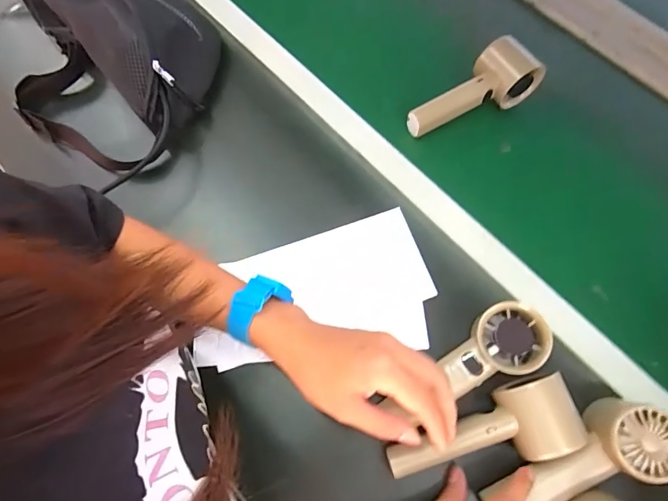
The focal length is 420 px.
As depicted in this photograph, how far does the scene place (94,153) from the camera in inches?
18.36

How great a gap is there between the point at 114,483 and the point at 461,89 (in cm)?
45.9

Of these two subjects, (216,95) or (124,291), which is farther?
(216,95)

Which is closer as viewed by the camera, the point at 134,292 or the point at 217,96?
the point at 134,292

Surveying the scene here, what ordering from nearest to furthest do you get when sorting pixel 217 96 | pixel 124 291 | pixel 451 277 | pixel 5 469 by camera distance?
pixel 5 469
pixel 124 291
pixel 451 277
pixel 217 96

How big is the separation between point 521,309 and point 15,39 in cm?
72.3

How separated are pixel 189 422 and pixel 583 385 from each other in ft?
1.138

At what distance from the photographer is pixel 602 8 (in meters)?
0.540

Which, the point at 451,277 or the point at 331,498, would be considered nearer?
the point at 331,498

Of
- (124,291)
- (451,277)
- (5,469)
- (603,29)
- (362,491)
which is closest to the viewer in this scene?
(5,469)

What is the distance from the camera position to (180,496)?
0.735ft

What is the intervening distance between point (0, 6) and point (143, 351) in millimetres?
590

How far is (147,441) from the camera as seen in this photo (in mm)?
223

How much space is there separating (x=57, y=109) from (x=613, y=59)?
68.7 centimetres

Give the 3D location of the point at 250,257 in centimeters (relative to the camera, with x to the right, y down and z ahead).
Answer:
(-8.6, 0.7, 43.4)

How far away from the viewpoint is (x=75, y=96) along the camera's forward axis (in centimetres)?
50.9

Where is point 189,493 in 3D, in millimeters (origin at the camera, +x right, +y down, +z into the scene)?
(-77, 130, 227)

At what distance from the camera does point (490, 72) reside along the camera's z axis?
47.0cm

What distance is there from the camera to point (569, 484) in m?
0.339

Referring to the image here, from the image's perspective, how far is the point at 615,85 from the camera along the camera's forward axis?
1.785 ft

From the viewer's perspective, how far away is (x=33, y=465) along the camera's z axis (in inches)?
6.65

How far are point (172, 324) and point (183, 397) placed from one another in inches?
1.73

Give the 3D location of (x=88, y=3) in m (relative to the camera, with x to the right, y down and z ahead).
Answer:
(-0.254, -0.255, 0.439)
